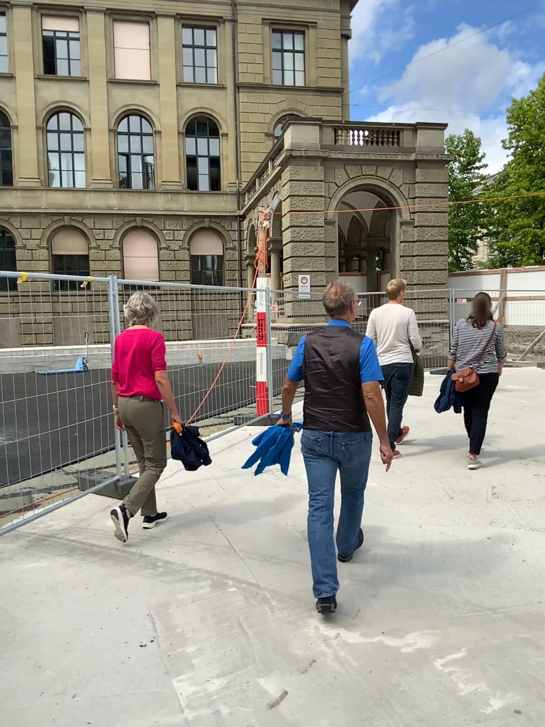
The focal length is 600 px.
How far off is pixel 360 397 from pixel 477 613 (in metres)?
1.22

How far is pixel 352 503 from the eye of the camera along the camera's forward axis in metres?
3.64

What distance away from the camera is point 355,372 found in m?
3.19

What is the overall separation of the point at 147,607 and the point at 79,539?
135cm

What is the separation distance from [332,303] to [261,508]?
2179 millimetres

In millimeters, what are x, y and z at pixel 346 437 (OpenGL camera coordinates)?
(385, -403, -3201)

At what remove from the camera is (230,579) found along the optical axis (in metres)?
3.56

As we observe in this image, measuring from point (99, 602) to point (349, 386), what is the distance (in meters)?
1.83

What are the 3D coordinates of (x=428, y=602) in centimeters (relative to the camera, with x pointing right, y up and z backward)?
(81, -126, -316)

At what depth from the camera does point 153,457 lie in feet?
14.4

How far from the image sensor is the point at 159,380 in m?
4.38

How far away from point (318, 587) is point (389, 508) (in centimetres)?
175

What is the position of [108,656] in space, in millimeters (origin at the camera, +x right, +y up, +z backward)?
(-774, -1375, -2820)

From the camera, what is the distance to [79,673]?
2.70 m

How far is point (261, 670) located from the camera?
264 cm

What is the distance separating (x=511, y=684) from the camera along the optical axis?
8.05ft

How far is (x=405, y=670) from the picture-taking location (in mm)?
2590
